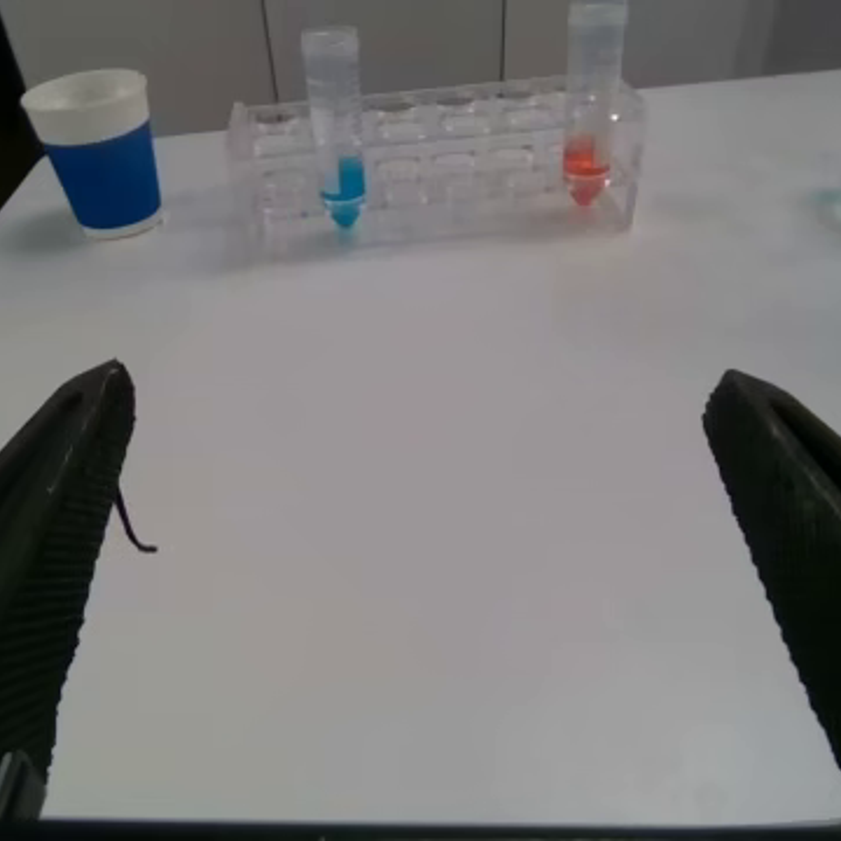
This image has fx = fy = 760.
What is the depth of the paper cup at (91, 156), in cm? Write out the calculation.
True size ≈ 10.5 cm
Edges: (81, 74), (102, 236)
Size in the image = sqrt((102 - 81)^2 + (236 - 74)^2) = 163 px
Distance = focal length * true size / size in the image = 760 * 10.5 / 163 = 49.0 cm
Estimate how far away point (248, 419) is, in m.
0.353
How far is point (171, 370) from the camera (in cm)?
38.9
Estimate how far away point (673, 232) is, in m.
0.450
